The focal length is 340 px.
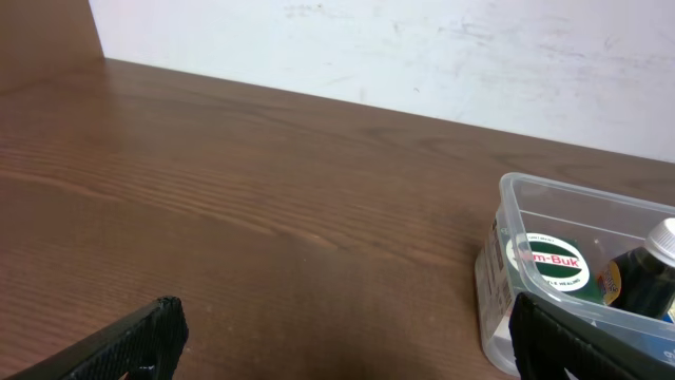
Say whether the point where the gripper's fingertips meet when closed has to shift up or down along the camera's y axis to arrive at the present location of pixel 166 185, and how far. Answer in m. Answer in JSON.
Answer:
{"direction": "up", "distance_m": 0.040}

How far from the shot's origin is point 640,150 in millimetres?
558

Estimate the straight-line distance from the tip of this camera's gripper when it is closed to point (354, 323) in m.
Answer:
0.190

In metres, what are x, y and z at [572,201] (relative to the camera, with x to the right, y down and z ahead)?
(0.195, 0.009, 0.285)

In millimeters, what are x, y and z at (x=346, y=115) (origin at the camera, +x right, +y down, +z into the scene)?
(11, -124, 565)

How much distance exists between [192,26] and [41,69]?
0.813 feet

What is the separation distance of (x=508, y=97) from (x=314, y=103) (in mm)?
317

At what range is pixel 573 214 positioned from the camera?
0.292 meters

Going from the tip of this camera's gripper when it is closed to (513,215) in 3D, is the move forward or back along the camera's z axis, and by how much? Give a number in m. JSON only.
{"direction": "forward", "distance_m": 0.146}

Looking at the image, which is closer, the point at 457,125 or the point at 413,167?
the point at 413,167

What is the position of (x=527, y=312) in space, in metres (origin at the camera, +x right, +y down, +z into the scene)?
(0.048, 0.031, 0.087)

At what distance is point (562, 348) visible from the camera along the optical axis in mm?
73

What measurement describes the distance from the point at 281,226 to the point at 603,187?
453 millimetres

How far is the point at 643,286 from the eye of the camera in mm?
233

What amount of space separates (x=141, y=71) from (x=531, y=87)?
2.191ft

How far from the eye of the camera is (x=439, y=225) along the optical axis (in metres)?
0.375

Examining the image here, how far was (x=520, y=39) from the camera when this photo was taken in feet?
1.641

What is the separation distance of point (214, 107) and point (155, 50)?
8.14 inches

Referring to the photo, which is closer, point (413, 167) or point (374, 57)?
point (413, 167)

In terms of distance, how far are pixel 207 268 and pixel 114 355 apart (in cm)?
24.1

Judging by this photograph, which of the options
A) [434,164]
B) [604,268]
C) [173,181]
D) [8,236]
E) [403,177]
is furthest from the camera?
[434,164]

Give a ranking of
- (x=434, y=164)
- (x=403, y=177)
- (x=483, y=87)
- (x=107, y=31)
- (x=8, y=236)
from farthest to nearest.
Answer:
(x=107, y=31) > (x=483, y=87) > (x=434, y=164) > (x=403, y=177) > (x=8, y=236)

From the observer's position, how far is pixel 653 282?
0.229m

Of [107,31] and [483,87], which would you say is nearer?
[483,87]

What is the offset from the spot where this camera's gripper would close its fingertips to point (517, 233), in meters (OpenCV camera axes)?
(0.119, -0.005, 0.132)

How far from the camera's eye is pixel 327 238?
1.119ft

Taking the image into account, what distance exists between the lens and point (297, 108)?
1.857 feet
